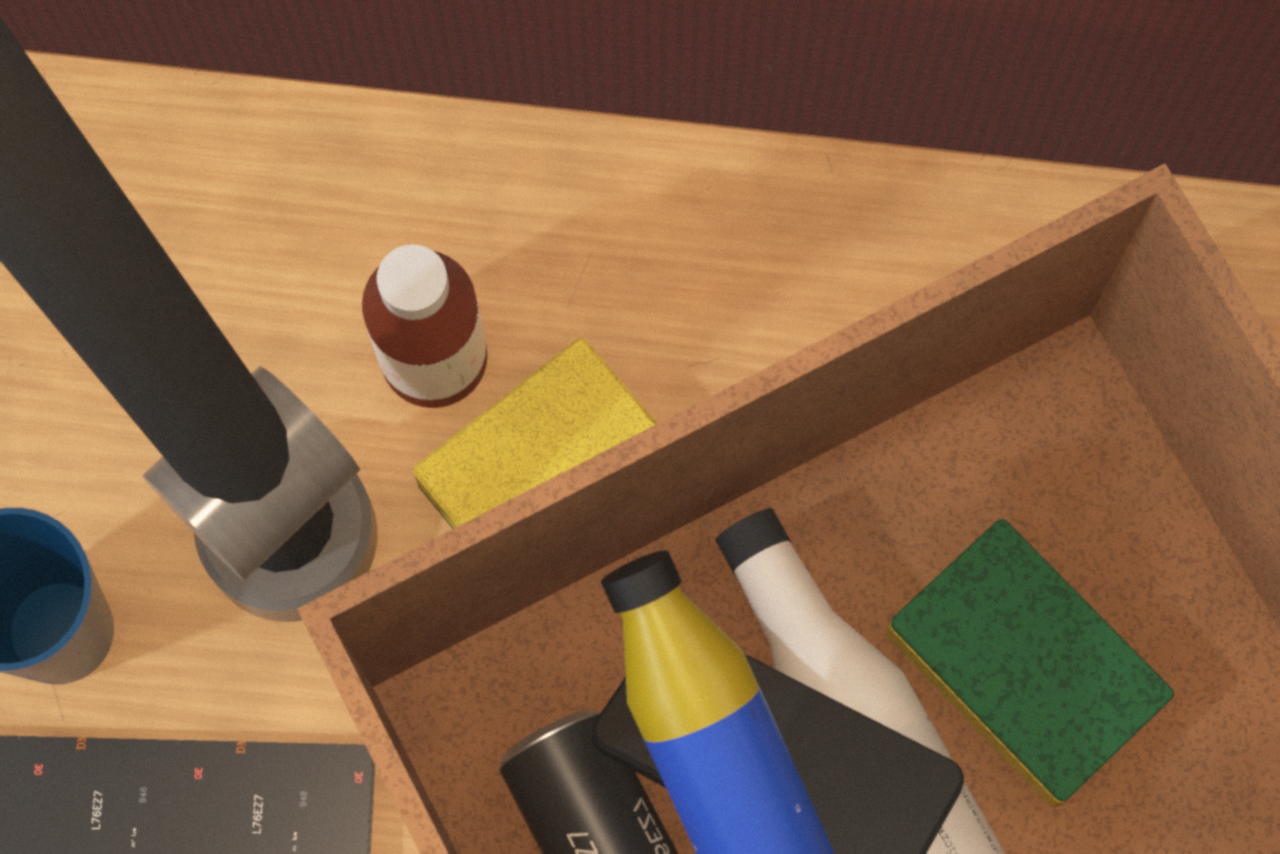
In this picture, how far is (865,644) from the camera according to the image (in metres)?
1.133

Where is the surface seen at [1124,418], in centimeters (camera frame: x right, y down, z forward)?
(22.8, -0.4, 120.4)

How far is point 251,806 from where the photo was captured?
114.6cm

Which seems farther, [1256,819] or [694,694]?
[1256,819]

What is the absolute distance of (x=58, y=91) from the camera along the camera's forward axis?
4.108 feet

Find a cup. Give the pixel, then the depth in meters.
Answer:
[48,601], 1.182 meters

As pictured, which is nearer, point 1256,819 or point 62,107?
point 62,107

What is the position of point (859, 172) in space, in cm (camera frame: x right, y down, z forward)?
(10.6, -12.3, 124.0)

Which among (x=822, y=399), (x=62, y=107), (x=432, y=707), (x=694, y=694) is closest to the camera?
(x=62, y=107)

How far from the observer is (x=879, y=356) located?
42.31 inches

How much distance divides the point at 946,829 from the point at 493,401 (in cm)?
29.6

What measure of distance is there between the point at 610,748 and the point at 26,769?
27.2 centimetres

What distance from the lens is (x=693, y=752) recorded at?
100.8 centimetres

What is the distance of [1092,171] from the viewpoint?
124.0 centimetres

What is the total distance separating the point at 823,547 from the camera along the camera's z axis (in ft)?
3.899

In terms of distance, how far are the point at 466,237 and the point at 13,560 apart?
0.263 meters

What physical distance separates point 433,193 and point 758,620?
26.7 centimetres

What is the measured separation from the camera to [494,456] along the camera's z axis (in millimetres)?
1173
